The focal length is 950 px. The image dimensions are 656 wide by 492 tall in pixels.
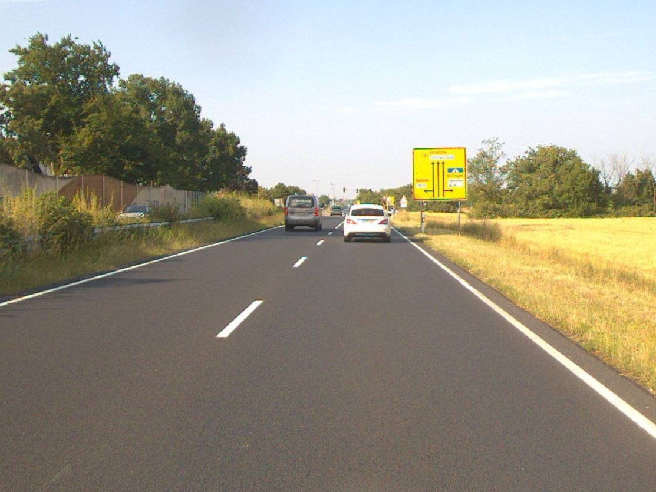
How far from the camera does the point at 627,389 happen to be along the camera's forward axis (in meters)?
7.81

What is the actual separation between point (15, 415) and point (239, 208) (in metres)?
48.6

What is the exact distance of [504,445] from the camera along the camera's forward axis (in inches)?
242

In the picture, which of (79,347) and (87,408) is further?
(79,347)

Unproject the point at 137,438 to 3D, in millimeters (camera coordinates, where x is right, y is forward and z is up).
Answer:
(-1243, 6367, -1191)

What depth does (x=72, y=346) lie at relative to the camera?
408 inches

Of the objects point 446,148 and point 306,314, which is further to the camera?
point 446,148

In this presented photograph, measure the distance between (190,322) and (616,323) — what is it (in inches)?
215

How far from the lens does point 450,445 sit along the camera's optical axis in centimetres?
602

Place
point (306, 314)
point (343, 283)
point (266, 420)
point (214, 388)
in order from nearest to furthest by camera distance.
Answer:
1. point (266, 420)
2. point (214, 388)
3. point (306, 314)
4. point (343, 283)

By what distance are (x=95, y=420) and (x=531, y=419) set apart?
3.12 meters

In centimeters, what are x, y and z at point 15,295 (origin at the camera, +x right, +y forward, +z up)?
(-516, 1611, -77)

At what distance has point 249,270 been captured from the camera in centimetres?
2149

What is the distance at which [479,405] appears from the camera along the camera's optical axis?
24.0 feet

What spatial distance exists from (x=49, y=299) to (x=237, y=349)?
620cm

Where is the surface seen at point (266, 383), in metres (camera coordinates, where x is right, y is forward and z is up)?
(-0.51, 8.20, -1.11)

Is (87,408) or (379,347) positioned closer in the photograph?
(87,408)

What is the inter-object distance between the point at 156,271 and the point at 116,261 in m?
3.41

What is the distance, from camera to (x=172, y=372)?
882 centimetres

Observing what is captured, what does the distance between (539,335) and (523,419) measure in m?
4.39

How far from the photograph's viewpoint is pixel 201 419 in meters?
6.86

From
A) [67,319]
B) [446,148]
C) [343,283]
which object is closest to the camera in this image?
[67,319]

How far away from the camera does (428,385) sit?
26.7 ft
